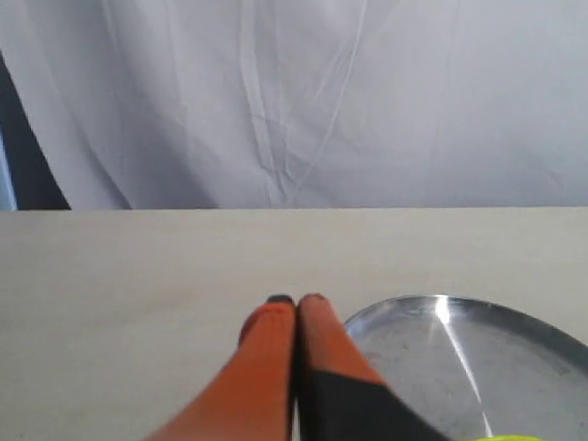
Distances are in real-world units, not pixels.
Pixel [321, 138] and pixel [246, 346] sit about 75.5 cm from each other.
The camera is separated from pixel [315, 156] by 84.2 cm.
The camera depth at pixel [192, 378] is 42.7 cm.
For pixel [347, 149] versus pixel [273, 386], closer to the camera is pixel [273, 386].
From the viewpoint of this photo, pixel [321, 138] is 82.8 cm away.
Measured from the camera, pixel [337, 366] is 8.5 cm away.
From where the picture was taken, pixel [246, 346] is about 9.2 cm away.
